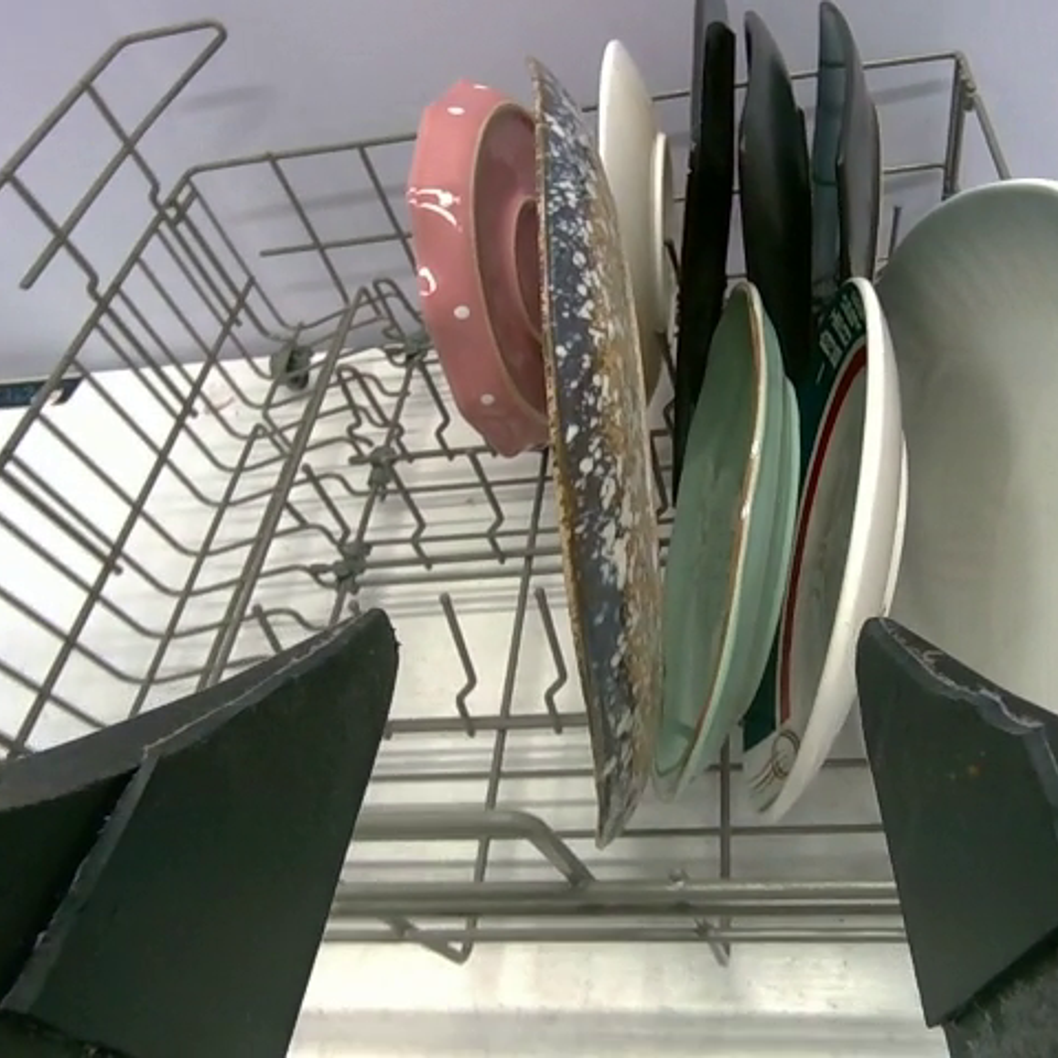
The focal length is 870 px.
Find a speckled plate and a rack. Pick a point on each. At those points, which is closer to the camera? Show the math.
Speckled plate: at (587, 298), depth: about 19.8 cm
Rack: at (258, 468), depth: about 56.5 cm
Depths: 19.8 < 56.5
Answer: speckled plate
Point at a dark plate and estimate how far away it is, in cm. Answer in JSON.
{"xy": [774, 164], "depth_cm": 32.3}
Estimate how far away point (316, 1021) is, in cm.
38.0
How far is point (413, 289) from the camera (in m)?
0.631
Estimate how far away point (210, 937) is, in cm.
9.0
